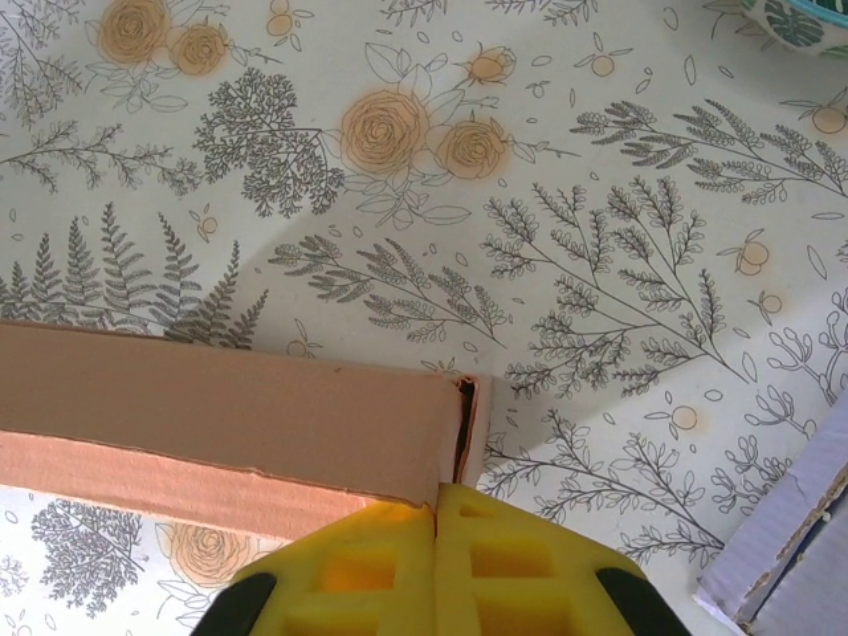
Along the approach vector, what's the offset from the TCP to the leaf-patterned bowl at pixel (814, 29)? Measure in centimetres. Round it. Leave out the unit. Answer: 12
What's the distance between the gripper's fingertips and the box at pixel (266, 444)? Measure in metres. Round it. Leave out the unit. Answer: 0.03
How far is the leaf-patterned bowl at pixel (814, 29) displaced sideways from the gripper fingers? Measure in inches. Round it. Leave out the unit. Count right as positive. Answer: +5
